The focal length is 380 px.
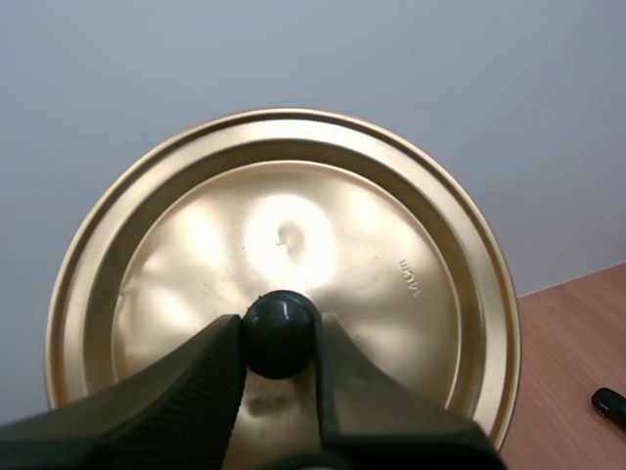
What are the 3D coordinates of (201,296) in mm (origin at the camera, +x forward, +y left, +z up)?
(143, 45, -23)

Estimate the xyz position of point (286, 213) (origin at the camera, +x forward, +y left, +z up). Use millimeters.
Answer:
(151, 13, 8)

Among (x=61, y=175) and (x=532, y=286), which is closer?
(x=61, y=175)

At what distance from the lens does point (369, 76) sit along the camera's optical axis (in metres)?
0.366

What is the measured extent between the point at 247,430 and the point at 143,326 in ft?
0.178

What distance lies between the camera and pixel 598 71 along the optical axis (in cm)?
41.5

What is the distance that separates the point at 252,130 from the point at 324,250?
5.5 cm

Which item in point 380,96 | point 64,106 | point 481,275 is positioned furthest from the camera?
point 380,96

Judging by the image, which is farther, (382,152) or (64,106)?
(64,106)

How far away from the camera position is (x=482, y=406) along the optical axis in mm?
128

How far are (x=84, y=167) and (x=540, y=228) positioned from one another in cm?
55.0

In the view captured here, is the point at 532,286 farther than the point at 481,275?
Yes

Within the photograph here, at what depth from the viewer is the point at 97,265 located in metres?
0.139

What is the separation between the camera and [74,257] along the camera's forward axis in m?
0.138

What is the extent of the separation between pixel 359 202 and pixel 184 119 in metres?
0.259

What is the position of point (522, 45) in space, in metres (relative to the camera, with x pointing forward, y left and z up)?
(0.383, -0.206, 0.192)

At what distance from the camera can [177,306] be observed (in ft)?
0.468

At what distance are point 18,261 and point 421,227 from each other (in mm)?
424

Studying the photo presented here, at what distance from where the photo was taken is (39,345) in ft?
1.467

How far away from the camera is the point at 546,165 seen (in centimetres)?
46.6

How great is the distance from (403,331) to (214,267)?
0.246 feet

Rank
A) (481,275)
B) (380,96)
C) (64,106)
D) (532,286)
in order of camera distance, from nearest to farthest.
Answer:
(481,275)
(64,106)
(380,96)
(532,286)

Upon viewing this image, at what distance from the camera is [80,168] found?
1.154 feet
